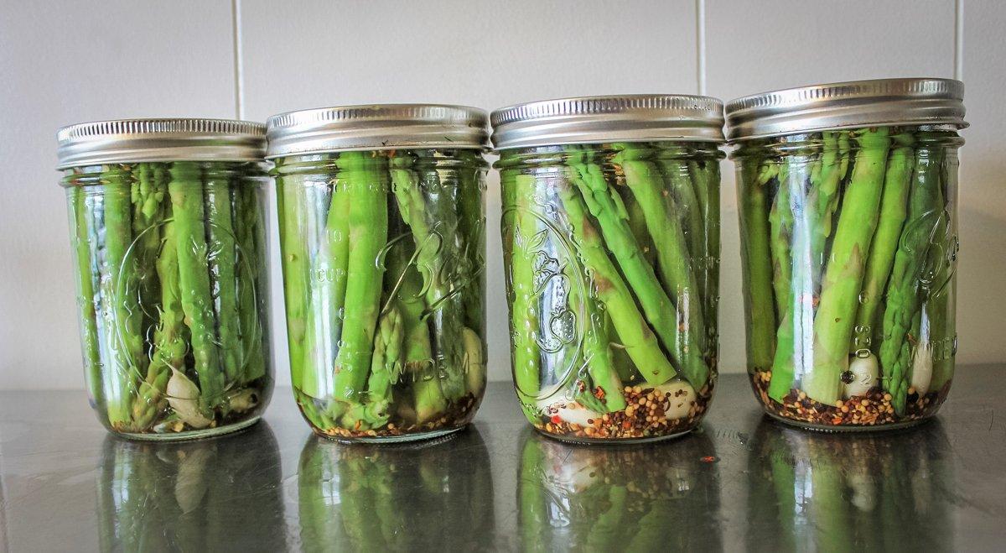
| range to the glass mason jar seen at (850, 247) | 508 millimeters |
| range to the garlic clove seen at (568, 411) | 517 millimeters |
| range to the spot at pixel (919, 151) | 506 millimeters |
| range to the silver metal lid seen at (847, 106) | 495 millimeters |
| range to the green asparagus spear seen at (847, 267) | 509 millimeters |
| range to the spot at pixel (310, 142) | 507 millimeters |
